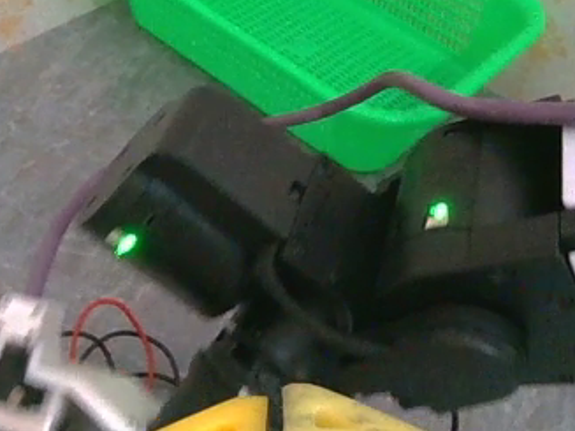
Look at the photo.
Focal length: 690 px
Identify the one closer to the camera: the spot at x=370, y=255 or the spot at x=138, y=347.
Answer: The spot at x=370, y=255.
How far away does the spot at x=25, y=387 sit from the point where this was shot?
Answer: 268 mm.
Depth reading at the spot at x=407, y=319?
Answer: 201 mm.
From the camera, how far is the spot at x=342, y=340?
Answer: 218 mm.
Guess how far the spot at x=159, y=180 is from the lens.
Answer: 215 mm.
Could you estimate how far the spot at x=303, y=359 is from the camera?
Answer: 239 mm.
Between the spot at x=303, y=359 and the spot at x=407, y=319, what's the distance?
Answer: 52 mm.
